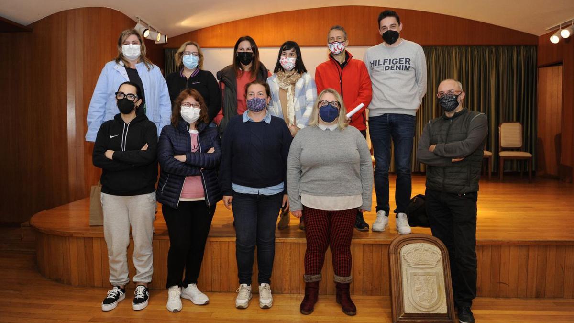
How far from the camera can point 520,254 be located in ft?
10.3

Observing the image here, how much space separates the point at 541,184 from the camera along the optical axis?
6.63m

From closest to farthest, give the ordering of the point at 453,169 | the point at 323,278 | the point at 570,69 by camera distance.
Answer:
the point at 453,169, the point at 323,278, the point at 570,69

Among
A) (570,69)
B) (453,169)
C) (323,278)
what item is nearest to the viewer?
(453,169)

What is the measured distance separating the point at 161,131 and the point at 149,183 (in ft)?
1.13

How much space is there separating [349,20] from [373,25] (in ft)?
1.35

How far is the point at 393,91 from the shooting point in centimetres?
310

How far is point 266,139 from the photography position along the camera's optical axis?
107 inches

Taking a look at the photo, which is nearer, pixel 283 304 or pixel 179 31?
pixel 283 304

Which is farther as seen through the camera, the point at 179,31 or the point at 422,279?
the point at 179,31

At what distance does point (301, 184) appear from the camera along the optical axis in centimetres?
271

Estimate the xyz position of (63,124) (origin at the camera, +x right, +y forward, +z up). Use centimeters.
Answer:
(-278, 543, 46)

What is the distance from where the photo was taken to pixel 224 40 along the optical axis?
772cm

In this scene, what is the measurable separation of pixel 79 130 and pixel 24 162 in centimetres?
90

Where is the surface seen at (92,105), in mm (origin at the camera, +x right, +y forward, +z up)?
(-1334, 2994, 384)

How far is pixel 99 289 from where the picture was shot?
3268 millimetres

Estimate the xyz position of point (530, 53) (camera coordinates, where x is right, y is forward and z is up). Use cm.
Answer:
(430, 772, 190)

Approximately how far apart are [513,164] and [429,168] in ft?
19.5

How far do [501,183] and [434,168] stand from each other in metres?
4.62

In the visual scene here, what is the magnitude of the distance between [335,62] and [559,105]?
637 centimetres

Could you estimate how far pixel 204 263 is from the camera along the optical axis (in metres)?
3.22

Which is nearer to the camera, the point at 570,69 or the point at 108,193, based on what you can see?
the point at 108,193

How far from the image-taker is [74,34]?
17.5 ft
